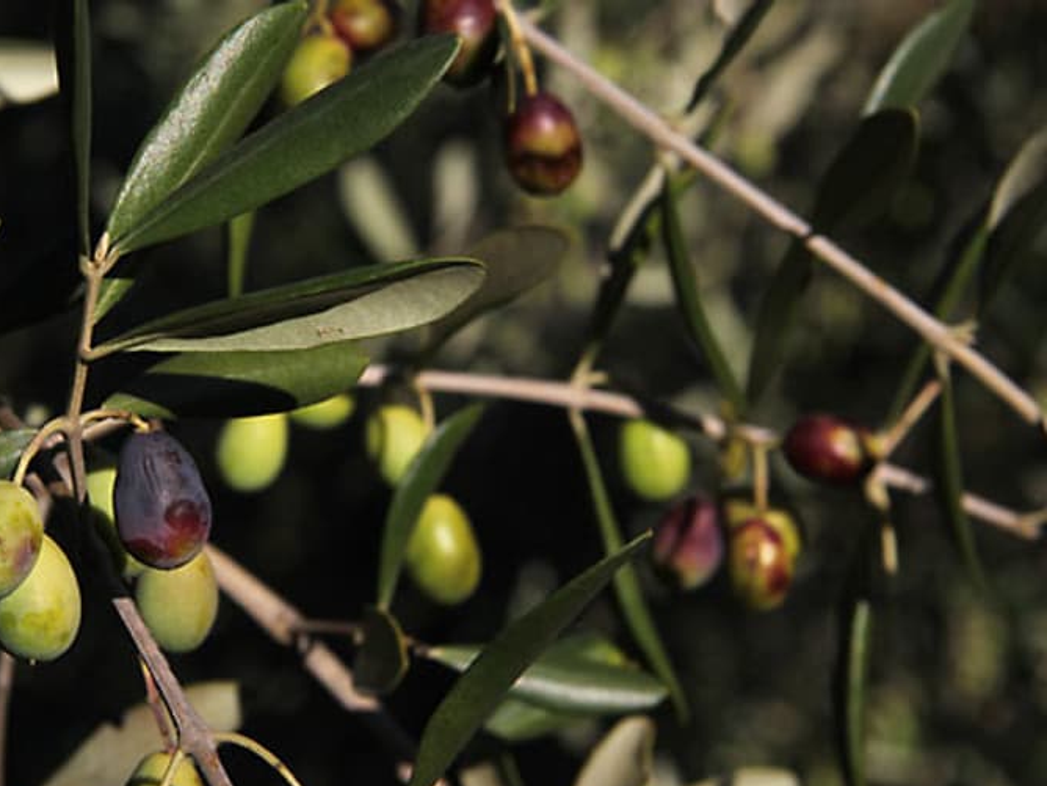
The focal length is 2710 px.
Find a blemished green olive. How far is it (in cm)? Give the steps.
Pixel: (39, 609)
Edges: (19, 658), (63, 551)
Apparent size = √((63 - 19)² + (658 - 551)²) = 116 px
Actual size ≈ 1.8 cm
Depth = focal length × actual size / apparent size = 2710 × 1.8 / 116 = 42.1 cm
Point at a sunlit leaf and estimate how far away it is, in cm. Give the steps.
Pixel: (301, 143)
Edges: (119, 250), (455, 46)
Apparent size = √((455 - 119)² + (250 - 46)²) = 393 px
Actual size ≈ 6.0 cm
Depth = focal length × actual size / apparent size = 2710 × 6.0 / 393 = 41.4 cm
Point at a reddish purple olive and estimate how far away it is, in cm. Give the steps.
Pixel: (160, 501)
Edges: (146, 433), (173, 567)
Apparent size = √((173 - 146)² + (567 - 433)²) = 137 px
Actual size ≈ 2.1 cm
Depth = focal length × actual size / apparent size = 2710 × 2.1 / 137 = 41.5 cm
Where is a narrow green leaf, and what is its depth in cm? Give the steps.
Pixel: (312, 309)
Edges: (93, 350), (481, 281)
Apparent size = √((481 - 93)² + (350 - 281)²) = 394 px
Actual size ≈ 6.0 cm
Depth = focal length × actual size / apparent size = 2710 × 6.0 / 394 = 41.3 cm
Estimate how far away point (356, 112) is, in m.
0.41
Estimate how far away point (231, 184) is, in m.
0.41
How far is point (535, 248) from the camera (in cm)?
52.4
